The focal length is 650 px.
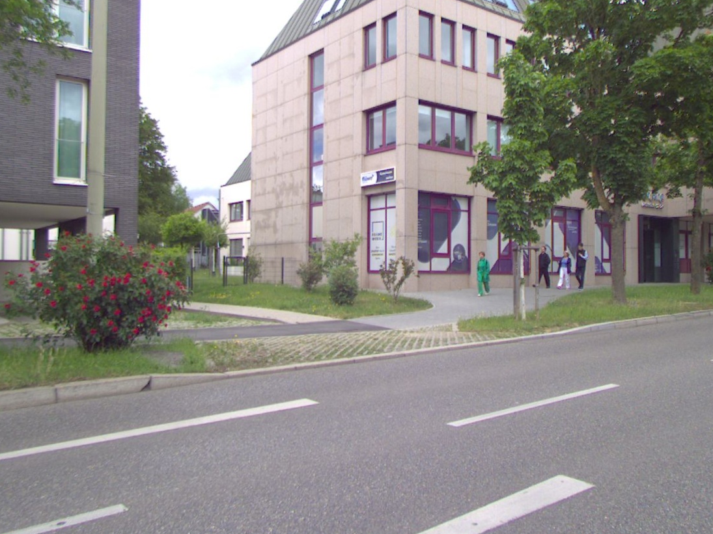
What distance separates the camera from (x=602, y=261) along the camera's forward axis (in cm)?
3140

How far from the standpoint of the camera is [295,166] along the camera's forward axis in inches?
1167

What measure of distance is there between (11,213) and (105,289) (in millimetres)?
14280

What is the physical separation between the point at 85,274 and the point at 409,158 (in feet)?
54.6

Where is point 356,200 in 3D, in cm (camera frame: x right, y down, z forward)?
(-2, -256, 2584)

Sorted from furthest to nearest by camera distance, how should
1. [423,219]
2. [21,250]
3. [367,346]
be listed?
[21,250] → [423,219] → [367,346]

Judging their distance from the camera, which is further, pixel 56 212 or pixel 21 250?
pixel 21 250

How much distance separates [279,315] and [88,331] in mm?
8802

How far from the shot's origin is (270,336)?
40.6 feet

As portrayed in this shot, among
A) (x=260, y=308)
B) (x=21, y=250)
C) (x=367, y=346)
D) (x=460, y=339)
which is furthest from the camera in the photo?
(x=21, y=250)

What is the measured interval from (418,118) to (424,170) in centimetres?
442

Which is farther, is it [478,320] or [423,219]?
[423,219]

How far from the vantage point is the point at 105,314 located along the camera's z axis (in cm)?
861

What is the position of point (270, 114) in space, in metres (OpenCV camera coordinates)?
(-4.22, -7.19, 31.49)

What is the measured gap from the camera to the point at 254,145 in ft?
108

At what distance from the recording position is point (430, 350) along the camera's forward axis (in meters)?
10.1

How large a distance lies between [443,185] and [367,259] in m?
4.09

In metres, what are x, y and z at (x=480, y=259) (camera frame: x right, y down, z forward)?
(4.31, -0.24, 22.62)

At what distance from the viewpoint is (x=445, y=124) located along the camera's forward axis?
28.9 meters

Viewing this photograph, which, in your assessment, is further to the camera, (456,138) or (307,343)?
(456,138)

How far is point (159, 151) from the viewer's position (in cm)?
6184

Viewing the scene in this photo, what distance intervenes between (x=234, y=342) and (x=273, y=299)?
10.7 meters

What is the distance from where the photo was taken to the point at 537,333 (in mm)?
12044
